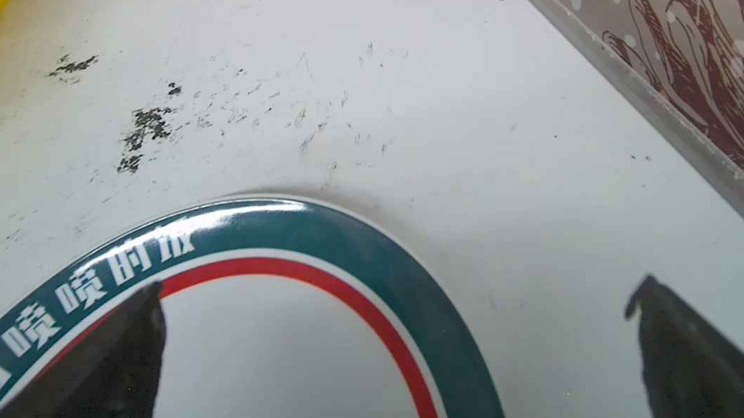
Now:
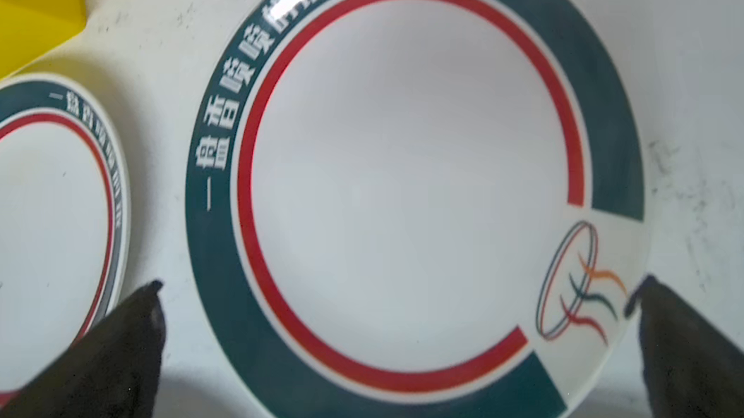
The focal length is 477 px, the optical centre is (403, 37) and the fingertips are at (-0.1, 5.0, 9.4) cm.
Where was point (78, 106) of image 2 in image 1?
out of view
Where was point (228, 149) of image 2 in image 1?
out of view
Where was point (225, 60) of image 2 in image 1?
[26, 306]
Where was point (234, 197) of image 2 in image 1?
out of view
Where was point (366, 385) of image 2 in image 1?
out of view
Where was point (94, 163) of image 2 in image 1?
out of view
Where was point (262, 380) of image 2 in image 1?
out of view
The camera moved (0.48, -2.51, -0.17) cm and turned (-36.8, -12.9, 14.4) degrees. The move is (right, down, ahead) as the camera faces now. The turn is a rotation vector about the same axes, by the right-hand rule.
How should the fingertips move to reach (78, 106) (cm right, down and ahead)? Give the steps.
Match in image 1: out of view, so can't triangulate
Depth ≈ 27.0 cm
Right of the camera ≈ -18.5 cm
Down from the camera ≈ 3.7 cm
Offset = (right, down, depth) − fingertips = (-18.5, 3.7, 27.0) − (-0.1, 5.0, 9.4) = (-18.4, -1.3, 17.6) cm
Would the fingertips close on that exact spot? no
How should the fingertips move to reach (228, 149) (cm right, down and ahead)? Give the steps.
Match in image 1: out of view, so can't triangulate
Depth ≈ 23.4 cm
Right of the camera ≈ -8.6 cm
Down from the camera ≈ 5.1 cm
Offset = (right, down, depth) − fingertips = (-8.6, 5.1, 23.4) − (-0.1, 5.0, 9.4) = (-8.5, 0.1, 14.0) cm
Would the fingertips close on that exact spot? no
